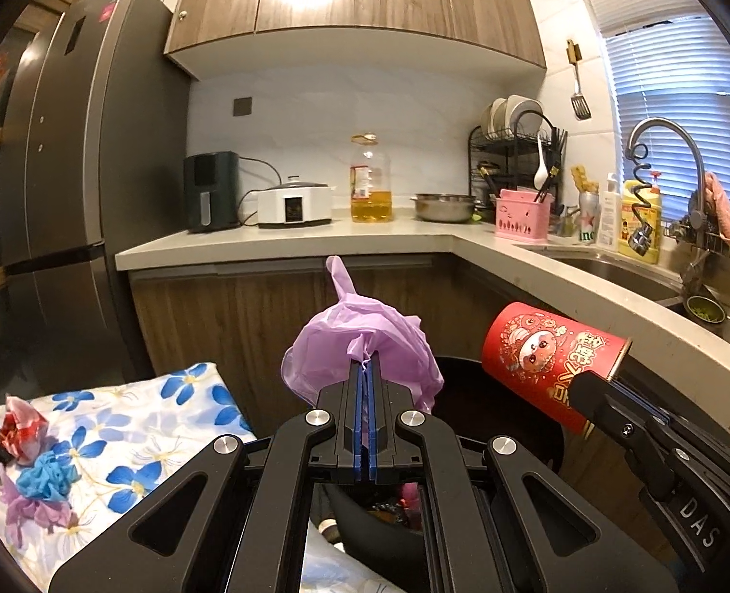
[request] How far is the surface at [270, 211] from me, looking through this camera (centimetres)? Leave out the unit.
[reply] 91.4
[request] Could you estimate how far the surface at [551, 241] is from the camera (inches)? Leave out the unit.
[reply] 29.6
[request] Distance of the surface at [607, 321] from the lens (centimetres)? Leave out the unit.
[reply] 26.2
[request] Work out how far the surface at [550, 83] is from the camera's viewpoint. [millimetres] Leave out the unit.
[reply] 800
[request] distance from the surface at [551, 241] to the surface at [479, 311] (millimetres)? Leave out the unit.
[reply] 367
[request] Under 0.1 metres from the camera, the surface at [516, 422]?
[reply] no
